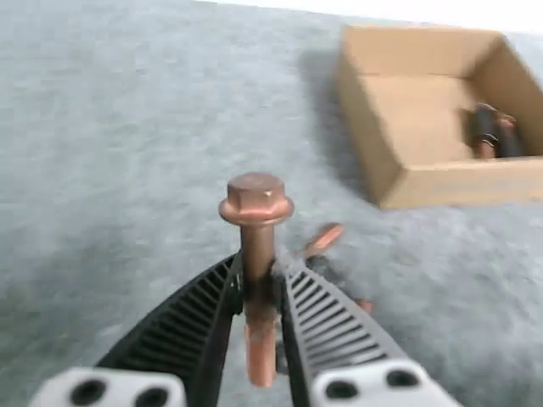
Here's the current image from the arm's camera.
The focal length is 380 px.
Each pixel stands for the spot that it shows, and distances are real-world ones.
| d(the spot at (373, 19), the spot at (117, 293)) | 39 cm |
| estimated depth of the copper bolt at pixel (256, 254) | 11 cm |
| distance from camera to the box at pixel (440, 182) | 26 cm |
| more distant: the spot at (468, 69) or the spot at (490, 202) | the spot at (468, 69) |
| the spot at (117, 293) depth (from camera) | 23 cm |
